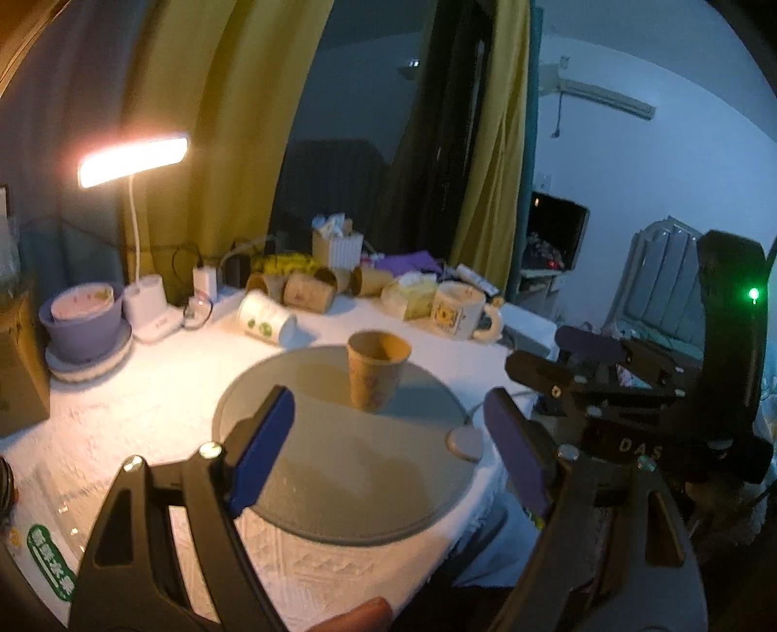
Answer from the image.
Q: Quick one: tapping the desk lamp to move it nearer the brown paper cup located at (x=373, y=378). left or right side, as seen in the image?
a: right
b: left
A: b
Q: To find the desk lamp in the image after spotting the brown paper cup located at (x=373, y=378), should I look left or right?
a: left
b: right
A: a
